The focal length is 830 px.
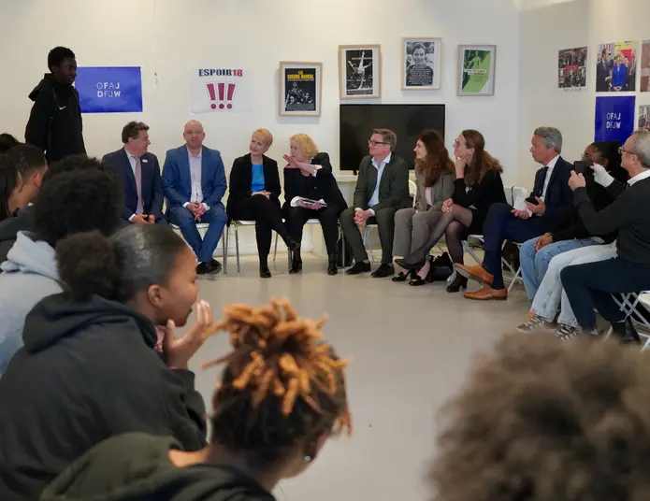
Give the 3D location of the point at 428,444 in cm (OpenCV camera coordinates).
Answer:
(45, 84, 359)

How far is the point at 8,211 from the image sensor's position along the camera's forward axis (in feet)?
13.4

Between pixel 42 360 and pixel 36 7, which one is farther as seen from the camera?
pixel 36 7

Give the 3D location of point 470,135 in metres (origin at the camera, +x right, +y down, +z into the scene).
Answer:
(1.18, -0.93, 6.73)

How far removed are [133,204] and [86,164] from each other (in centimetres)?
396

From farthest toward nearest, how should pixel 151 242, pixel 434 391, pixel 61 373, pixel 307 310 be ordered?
pixel 307 310 → pixel 434 391 → pixel 151 242 → pixel 61 373

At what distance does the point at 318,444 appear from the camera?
1.41 m

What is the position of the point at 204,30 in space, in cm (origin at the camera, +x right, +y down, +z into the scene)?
(-118, -215, 812)

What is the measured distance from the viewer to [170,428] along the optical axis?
1800mm

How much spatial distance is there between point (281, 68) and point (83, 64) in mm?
1908

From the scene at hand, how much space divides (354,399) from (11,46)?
539 cm

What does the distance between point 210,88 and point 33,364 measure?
6722mm

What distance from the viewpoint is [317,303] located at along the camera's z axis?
6.25 m

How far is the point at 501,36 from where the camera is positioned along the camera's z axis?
8.77 metres

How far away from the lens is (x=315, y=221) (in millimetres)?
7613

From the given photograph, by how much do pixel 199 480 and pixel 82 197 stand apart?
1.65 meters

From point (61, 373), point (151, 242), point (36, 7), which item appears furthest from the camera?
point (36, 7)

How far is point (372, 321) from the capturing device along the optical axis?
18.8 ft

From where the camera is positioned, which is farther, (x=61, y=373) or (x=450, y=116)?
(x=450, y=116)

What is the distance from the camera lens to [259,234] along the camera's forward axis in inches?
294

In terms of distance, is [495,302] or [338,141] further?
[338,141]

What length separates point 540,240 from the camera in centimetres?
582

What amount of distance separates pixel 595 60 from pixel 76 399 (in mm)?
6640
